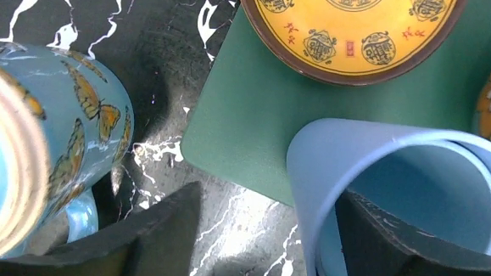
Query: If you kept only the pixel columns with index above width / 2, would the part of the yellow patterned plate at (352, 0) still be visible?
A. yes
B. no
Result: A.
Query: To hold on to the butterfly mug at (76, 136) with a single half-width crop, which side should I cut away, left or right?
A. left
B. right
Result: B.
